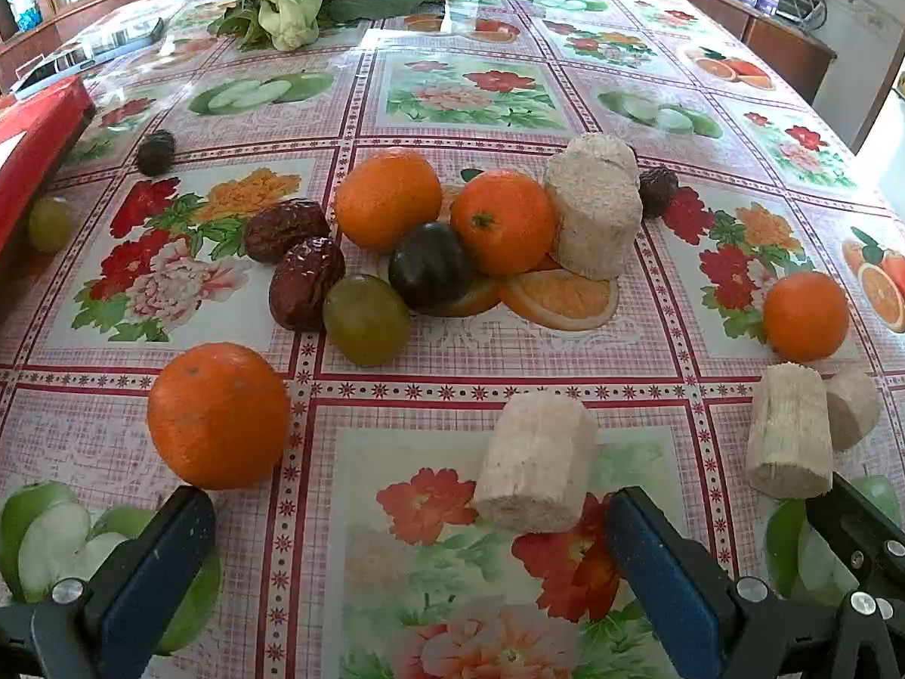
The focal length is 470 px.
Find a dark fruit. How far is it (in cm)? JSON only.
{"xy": [430, 272], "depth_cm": 12.7}
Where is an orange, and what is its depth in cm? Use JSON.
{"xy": [217, 405], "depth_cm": 9.6}
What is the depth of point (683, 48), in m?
0.30
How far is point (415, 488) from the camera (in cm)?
11.5
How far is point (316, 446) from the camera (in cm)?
12.1
